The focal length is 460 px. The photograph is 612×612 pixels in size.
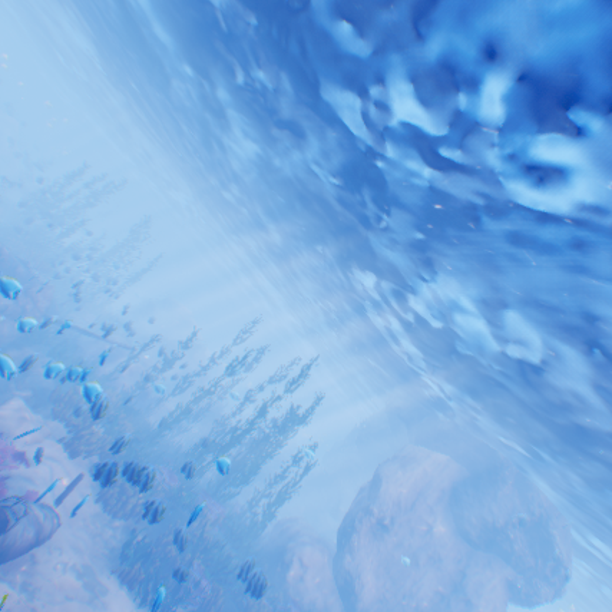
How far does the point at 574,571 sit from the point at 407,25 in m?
37.2

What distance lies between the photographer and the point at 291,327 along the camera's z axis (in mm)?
56516

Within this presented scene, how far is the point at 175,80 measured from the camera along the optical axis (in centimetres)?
2218

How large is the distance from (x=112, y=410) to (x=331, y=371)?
38416mm

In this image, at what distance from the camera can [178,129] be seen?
28.9m

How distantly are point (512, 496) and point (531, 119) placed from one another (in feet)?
70.0

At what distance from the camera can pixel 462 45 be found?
297 inches

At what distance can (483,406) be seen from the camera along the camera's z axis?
20926mm

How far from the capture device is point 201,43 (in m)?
16.6

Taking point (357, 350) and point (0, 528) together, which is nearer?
point (0, 528)

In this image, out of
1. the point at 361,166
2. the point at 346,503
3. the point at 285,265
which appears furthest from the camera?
the point at 346,503

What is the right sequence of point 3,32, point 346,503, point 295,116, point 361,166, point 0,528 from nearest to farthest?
point 0,528 → point 361,166 → point 295,116 → point 346,503 → point 3,32

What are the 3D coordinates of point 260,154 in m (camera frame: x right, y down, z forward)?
(-1.91, -6.74, 20.17)

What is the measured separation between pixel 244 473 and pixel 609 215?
1805 centimetres

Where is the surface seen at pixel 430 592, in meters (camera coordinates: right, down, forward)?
(5.82, 12.99, 21.28)

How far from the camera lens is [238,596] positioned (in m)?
17.6

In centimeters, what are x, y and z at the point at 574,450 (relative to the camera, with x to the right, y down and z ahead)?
(1005, 538, 1640)

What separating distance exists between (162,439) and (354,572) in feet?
36.3

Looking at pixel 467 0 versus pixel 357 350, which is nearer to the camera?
pixel 467 0

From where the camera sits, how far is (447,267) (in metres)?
13.9

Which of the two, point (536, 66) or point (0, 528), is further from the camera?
point (0, 528)

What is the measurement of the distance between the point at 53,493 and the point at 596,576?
99.5ft

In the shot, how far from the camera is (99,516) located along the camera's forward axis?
15769mm
